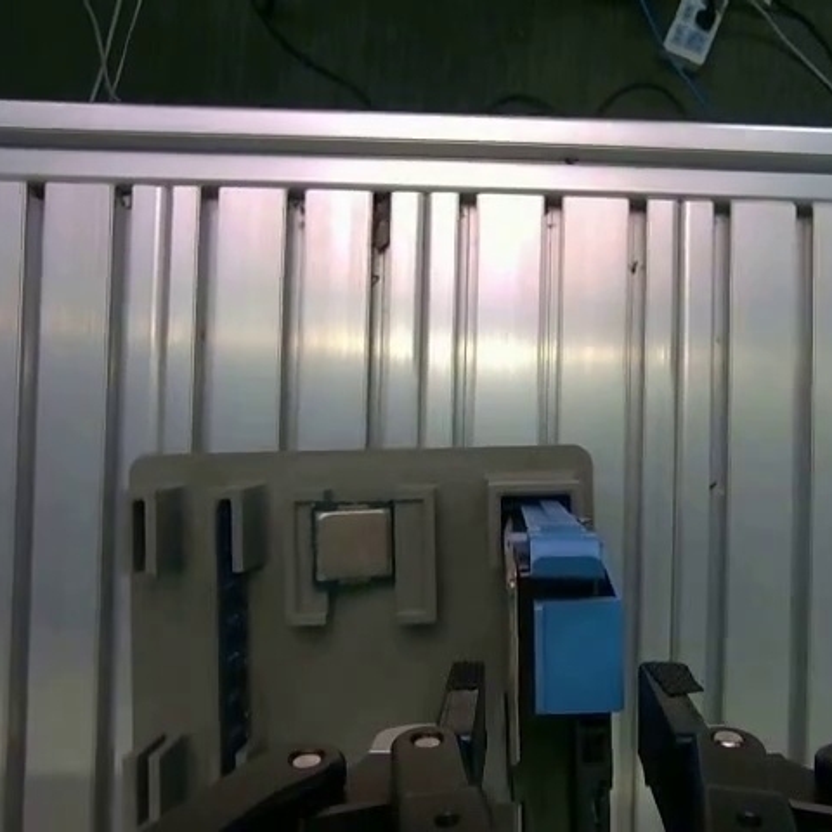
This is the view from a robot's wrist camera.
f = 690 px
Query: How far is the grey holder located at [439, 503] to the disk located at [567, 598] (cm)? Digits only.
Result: 15.6
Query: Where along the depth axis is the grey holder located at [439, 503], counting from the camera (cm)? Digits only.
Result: 30.7
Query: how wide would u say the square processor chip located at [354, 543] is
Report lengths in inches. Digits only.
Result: 1.3
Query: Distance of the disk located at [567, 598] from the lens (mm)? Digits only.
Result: 158
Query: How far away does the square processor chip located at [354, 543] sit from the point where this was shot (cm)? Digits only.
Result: 29.7
